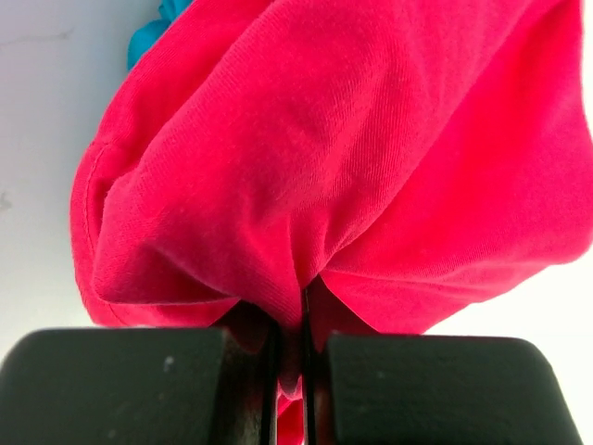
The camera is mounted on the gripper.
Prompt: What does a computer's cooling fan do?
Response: It moves air to carry heat away from the computer's parts.

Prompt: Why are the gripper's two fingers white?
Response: They aren't white; the gripper's fingers are black.

Prompt: Out of the big soft crimson t-shirt seen at (352, 158) and the spot at (189, 341), which is closer in? Tell me briefly.
Response: Should be the spot at (189, 341).

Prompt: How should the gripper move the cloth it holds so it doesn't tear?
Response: Lift it slowly, without yanking.

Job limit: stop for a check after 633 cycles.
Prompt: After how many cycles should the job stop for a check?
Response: 633 cycles

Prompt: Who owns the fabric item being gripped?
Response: I can't tell who owns it from a photo.

